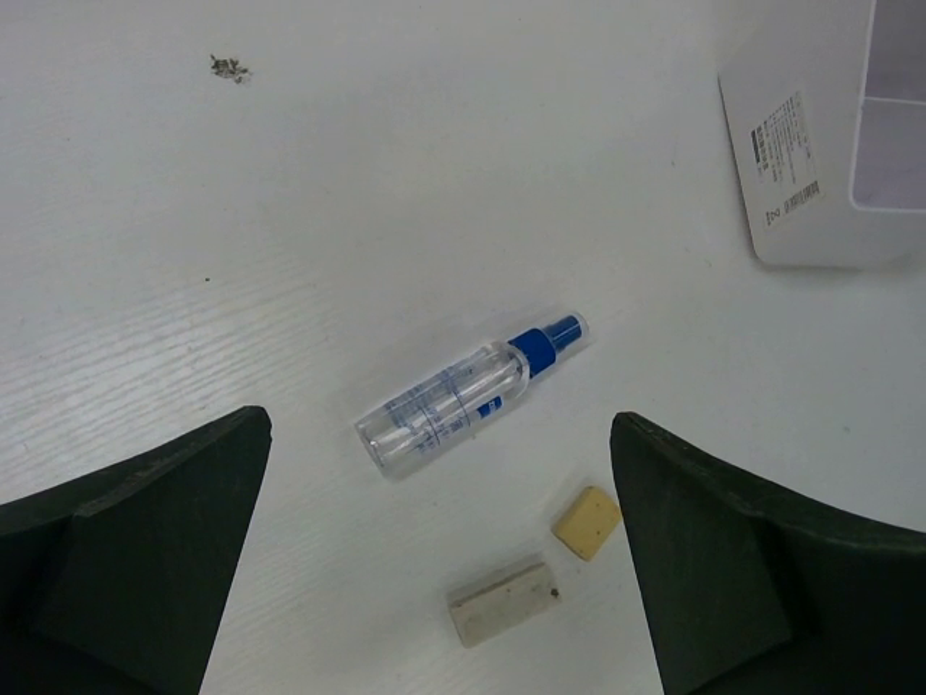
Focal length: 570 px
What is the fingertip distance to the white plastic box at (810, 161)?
About 0.270 m from the white plastic box at (810, 161).

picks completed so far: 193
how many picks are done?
193 picks

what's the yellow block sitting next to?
It's next to the off-white rectangular block, near the right gripper finger.

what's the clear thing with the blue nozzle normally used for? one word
Spraying

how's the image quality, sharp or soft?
A bit soft and grainy

